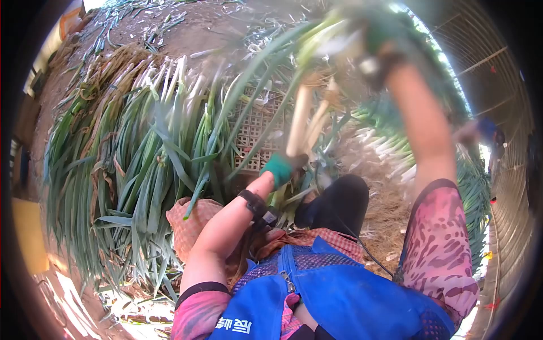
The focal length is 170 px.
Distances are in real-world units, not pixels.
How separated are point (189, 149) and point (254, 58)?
854mm

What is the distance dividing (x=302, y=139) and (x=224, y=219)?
0.26 meters

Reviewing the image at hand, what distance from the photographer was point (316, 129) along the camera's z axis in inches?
16.20

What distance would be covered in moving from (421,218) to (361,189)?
0.36 m

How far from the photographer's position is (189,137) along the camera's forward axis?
0.55m

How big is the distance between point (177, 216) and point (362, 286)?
385mm

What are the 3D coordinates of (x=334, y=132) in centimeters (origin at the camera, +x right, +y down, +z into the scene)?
(36.6, -25.9, 101.2)

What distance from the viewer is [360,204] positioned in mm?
506

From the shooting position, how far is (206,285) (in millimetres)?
195

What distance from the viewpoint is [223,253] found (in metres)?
0.30

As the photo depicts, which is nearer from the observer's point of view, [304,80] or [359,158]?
[304,80]

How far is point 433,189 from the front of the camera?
0.531ft

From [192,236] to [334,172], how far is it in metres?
0.89

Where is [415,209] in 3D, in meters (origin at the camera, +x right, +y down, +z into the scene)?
(0.203, 0.050, 0.188)

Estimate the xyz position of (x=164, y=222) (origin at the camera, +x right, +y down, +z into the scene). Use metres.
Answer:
(-0.351, 0.153, 0.458)

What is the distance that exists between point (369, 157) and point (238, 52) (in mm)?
1052

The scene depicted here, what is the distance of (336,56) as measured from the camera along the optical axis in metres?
0.27

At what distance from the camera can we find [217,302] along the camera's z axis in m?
0.18

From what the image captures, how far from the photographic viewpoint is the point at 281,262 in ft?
0.85
